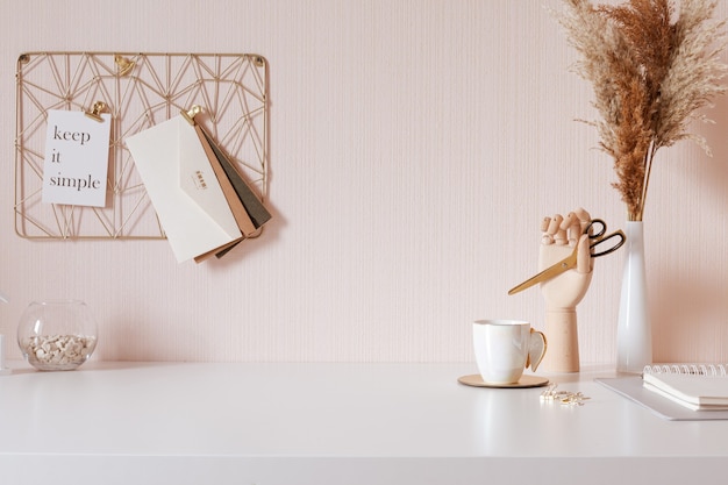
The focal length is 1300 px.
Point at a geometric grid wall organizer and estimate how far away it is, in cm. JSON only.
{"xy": [131, 115], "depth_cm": 209.1}
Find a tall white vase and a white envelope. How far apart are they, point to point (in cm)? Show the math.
Tall white vase: at (634, 307), depth ≈ 193.7 cm
White envelope: at (183, 188), depth ≈ 206.5 cm
Gap across the image ≈ 71.4 cm
Depth gap = 206.5 - 193.7 = 12.8 cm
Distance = sqrt(gap across the image^2 + depth gap^2) = sqrt(71.4^2 + 12.8^2) = 72.5 cm
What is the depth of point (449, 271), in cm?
207.1
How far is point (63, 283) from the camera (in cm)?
209.1
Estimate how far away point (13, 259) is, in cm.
209.4
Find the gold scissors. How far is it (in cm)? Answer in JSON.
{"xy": [572, 257], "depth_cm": 193.0}
